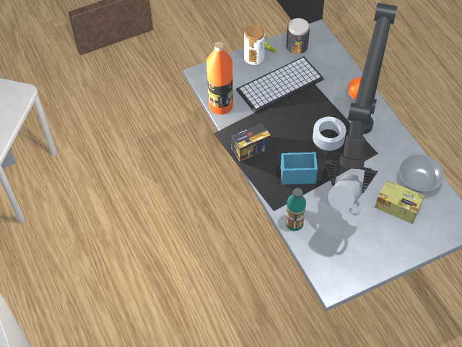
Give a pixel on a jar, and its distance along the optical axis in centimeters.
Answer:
(254, 44), 286.4 centimeters

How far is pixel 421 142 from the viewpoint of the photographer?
371.2 cm

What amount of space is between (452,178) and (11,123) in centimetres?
196.2

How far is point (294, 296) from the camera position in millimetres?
3271

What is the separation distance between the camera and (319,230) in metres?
2.550

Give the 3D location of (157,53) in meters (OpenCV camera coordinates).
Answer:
(-0.378, -0.621, 4.058)

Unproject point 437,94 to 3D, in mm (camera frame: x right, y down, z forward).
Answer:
(1021, -390, 3879)

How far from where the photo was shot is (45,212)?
351.9cm

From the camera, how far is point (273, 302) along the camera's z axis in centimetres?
325.6

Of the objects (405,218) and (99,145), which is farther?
(99,145)

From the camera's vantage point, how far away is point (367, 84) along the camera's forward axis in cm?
223.9

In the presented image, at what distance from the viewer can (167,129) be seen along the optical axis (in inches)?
148.69

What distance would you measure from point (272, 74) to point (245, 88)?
0.118m

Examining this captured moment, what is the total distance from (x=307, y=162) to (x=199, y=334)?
945mm

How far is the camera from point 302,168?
2.687 metres

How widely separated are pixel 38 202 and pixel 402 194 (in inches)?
68.58

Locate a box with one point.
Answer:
(399, 202)

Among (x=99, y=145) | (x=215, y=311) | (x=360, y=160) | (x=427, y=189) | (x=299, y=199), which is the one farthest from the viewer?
(x=99, y=145)

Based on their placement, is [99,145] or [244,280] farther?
[99,145]
